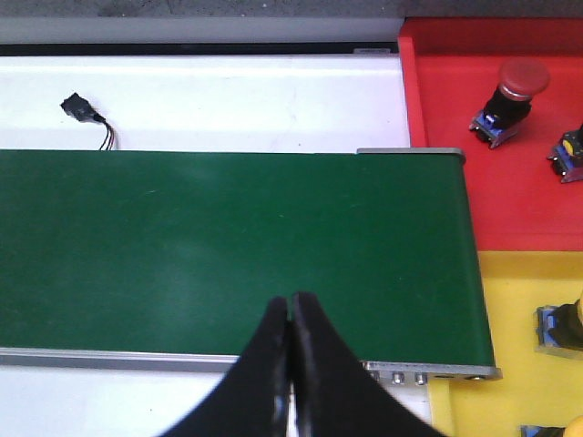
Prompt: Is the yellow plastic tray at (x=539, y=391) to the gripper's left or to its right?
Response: Right.

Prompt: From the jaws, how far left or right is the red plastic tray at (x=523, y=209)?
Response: Right: 7.5 inches.

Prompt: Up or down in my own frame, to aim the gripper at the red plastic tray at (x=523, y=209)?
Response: Down.

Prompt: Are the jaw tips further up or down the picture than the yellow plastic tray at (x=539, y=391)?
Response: Up.

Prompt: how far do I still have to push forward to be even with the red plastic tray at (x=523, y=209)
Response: 9.6 inches.

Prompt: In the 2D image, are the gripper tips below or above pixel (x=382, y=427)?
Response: Above.

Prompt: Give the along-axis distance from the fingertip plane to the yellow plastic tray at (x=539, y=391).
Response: 5.5 inches.

